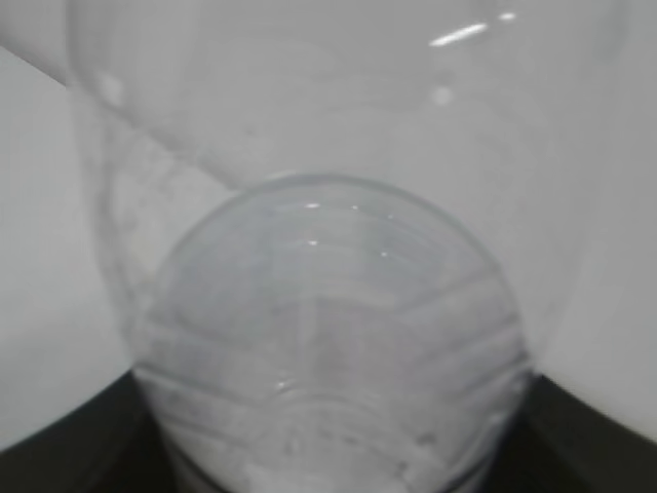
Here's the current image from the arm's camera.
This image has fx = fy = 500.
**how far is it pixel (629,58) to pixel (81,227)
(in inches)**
18.4 inches

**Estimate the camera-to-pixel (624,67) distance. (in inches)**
13.0 inches

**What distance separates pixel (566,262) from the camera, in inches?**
15.3 inches

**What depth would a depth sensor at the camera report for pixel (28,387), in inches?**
13.5 inches

